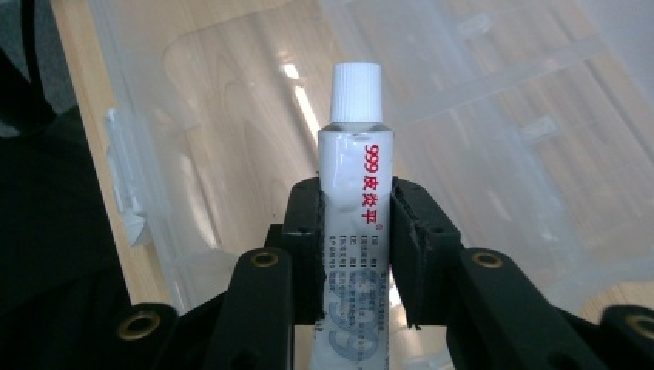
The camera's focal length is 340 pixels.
farther item, the spot at (x=633, y=171) vs the white tube located at (x=355, y=208) ... spot at (x=633, y=171)
camera depth of the spot at (x=196, y=139) (centimetres) ... 28.2
camera depth of the spot at (x=187, y=227) (centimetres) ... 26.2
depth at the spot at (x=583, y=91) (centimetres) ... 31.0
